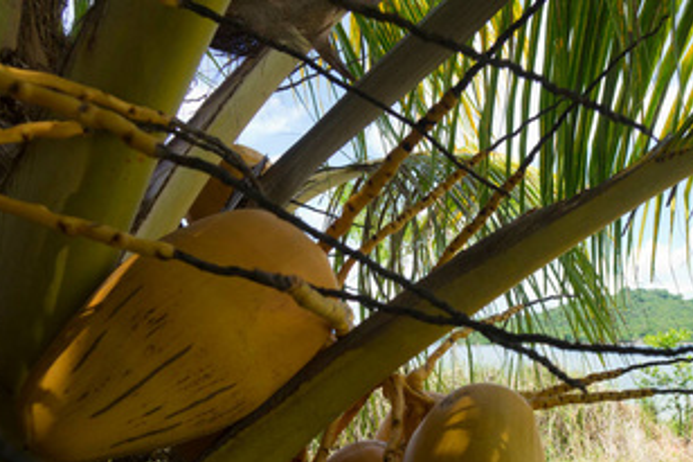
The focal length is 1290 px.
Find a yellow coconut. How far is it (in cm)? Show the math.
Pixel: (176, 345)
Opposite edges: (28, 442), (320, 251)
Apparent size = √((320 - 28)² + (442 - 251)²) = 349 px
True size ≈ 23.0 cm
Distance = focal length · true size / apparent size = 1290 · 23.0 / 349 = 85.0 cm
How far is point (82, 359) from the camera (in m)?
0.850
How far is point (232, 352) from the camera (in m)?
0.854
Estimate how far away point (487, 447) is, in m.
0.886
